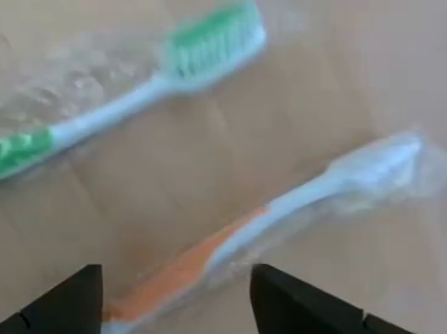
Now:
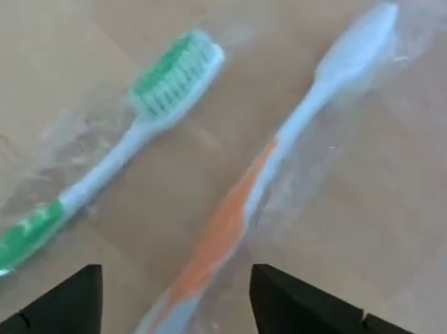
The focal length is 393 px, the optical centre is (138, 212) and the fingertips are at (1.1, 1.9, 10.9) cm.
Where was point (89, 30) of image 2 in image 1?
out of view
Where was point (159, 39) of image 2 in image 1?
out of view
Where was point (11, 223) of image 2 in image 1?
out of view
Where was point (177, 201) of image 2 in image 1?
[171, 172]
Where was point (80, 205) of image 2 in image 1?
[72, 142]
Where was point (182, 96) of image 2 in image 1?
[214, 64]
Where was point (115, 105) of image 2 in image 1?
[142, 49]
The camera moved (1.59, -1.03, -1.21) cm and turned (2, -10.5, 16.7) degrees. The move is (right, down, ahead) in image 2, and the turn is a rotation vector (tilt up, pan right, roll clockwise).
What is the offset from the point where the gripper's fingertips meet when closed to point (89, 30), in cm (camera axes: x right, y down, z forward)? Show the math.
Match in image 1: out of view, so can't triangulate
Estimated depth ≈ 12.4 cm
Right of the camera = (x - centre x) * depth / focal length = (89 - 138) * 12.4 / 393 = -1.5 cm
Down from the camera = (y - centre y) * depth / focal length = (30 - 212) * 12.4 / 393 = -5.7 cm
From the fingertips = (right, down, depth) - fingertips = (-1.5, -5.7, 12.4) - (1.1, 1.9, 10.9) = (-2.6, -7.6, 1.5) cm
Would the fingertips close on that exact spot? no
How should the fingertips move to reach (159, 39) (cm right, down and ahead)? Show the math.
Match in image 1: out of view, so can't triangulate
Estimated depth ≈ 12.6 cm
Right of the camera = (x - centre x) * depth / focal length = (159 - 138) * 12.6 / 393 = 0.7 cm
Down from the camera = (y - centre y) * depth / focal length = (39 - 212) * 12.6 / 393 = -5.5 cm
From the fingertips = (right, down, depth) - fingertips = (0.7, -5.5, 12.6) - (1.1, 1.9, 10.9) = (-0.4, -7.4, 1.7) cm
Would the fingertips close on that exact spot? no
